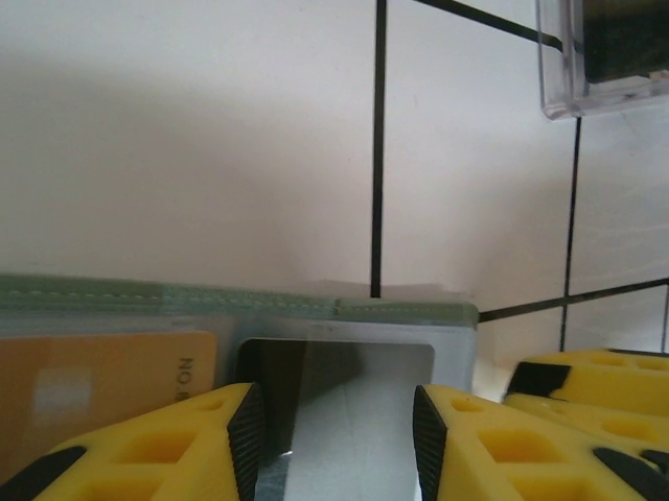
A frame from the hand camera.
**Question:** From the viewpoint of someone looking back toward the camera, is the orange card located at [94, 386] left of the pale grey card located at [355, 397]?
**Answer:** No.

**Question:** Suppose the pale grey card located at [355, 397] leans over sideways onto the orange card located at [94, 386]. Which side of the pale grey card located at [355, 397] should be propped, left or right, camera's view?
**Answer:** Left.

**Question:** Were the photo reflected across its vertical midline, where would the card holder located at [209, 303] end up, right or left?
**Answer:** Right.

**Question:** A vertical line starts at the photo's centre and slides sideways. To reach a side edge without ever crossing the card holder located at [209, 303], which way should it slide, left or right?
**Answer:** Right.

